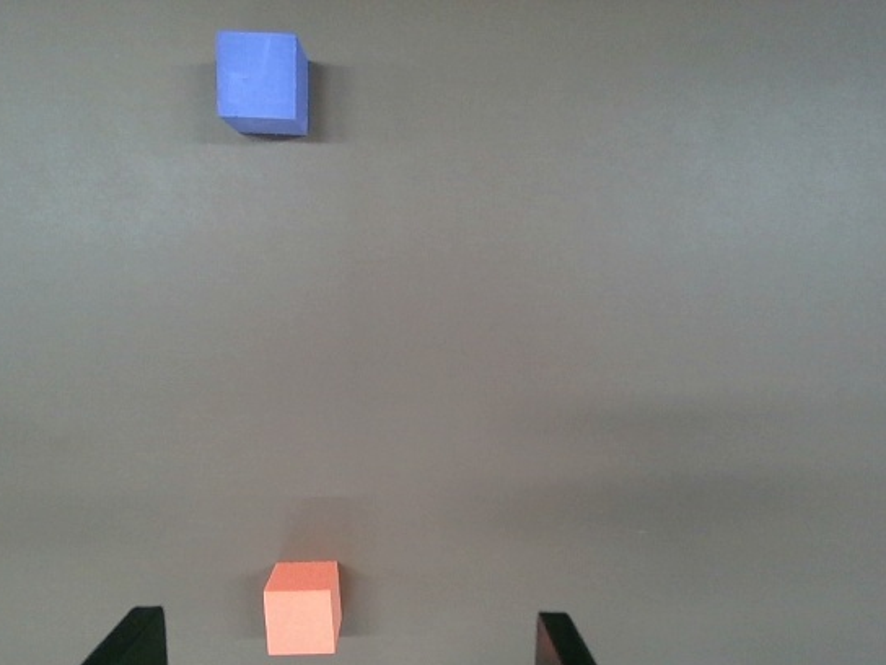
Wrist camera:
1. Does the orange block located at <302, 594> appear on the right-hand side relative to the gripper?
No
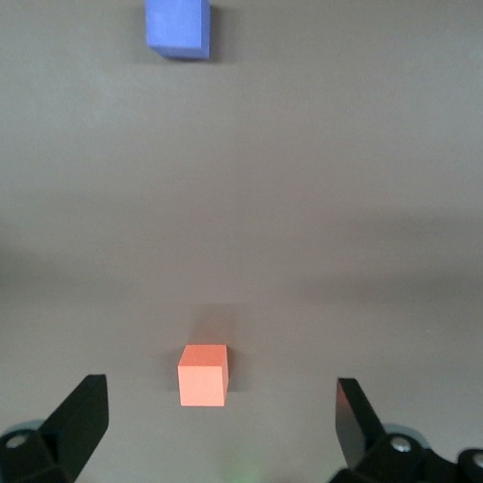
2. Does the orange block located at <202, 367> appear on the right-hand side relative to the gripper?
No
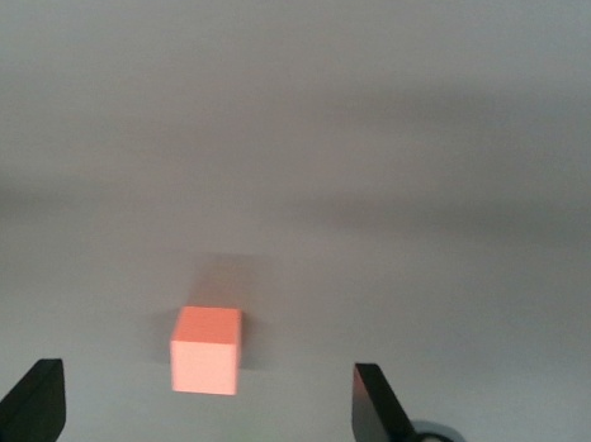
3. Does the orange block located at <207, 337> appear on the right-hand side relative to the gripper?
No
